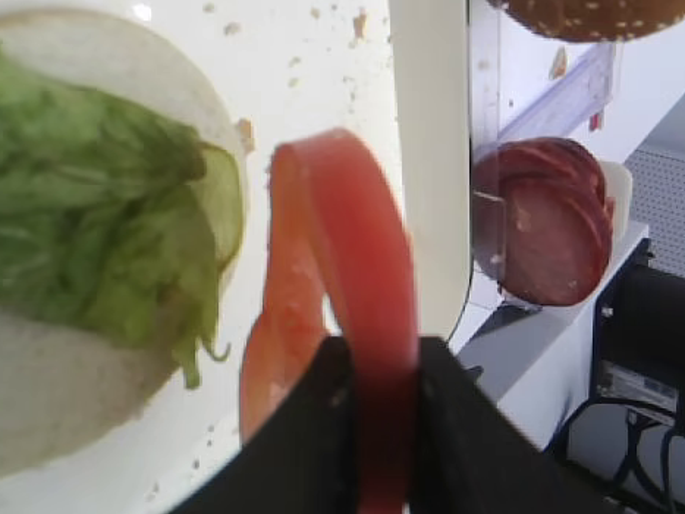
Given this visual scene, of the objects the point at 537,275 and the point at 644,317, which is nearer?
the point at 537,275

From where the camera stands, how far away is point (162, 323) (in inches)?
6.31

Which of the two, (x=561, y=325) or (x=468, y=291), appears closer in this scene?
(x=468, y=291)

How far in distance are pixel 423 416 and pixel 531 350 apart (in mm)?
367

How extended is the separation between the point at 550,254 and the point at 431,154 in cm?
6.1

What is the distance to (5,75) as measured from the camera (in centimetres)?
11.4

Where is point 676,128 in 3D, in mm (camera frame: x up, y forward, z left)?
(278, 1520, -725)

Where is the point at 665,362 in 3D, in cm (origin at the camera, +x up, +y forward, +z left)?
(-6.5, 44.4, -20.1)

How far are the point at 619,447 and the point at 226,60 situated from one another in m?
0.466

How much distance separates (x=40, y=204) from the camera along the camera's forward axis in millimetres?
129

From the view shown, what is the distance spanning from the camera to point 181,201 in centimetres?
15.2

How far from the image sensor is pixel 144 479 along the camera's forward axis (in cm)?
20.8

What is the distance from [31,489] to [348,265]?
0.118m

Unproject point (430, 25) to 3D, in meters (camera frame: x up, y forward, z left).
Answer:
(0.074, 0.225, -0.028)

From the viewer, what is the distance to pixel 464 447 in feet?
0.268

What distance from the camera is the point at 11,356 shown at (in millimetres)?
145

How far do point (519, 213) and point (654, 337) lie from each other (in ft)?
0.742

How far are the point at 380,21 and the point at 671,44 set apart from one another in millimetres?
341

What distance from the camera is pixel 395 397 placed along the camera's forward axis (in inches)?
4.09

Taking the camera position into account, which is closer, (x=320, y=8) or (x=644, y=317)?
(x=320, y=8)

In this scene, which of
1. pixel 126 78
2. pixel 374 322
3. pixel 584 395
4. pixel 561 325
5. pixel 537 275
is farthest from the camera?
pixel 584 395

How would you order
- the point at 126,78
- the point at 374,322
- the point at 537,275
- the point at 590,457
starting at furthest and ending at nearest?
the point at 590,457 > the point at 537,275 > the point at 126,78 > the point at 374,322

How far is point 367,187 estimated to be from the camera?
0.348 feet
